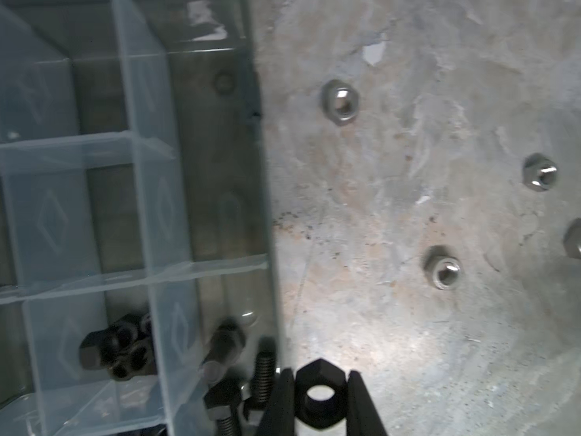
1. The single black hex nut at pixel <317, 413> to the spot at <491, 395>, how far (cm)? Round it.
21 cm
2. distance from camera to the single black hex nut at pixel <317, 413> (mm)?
88 mm
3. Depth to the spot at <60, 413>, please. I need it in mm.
159 mm
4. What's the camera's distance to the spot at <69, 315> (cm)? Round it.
17 cm
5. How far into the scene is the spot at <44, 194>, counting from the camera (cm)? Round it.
17 cm
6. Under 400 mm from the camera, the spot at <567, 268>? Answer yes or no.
Yes
